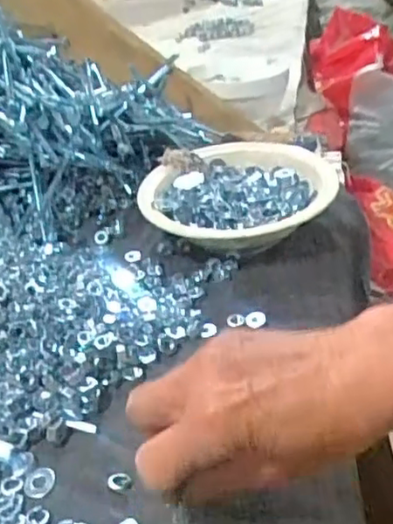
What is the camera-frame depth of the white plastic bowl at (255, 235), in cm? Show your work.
Edge pixels: (136, 195), (337, 194)
True span across the line of sight ≈ 18.4 cm
Apparent span = √((337 − 136)² + (195 − 194)²) = 201 px
Focal length ≈ 630 px
Depth = focal length × true span / apparent span = 630 × 18.4 / 201 = 57.7 cm
